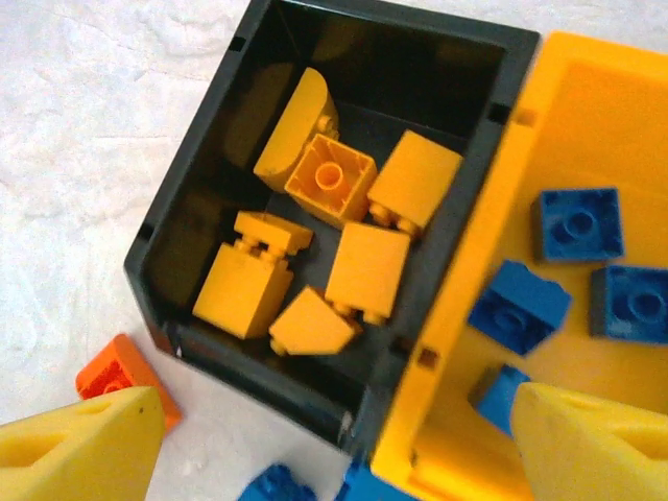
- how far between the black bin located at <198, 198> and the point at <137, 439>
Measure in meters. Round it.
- 0.12 meters
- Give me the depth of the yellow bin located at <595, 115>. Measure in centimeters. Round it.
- 16 centimeters
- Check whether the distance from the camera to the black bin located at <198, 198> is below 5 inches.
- No
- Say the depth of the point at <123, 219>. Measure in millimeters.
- 267 millimeters
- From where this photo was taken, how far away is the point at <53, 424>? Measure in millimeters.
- 72 millimeters
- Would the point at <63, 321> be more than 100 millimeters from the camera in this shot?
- Yes
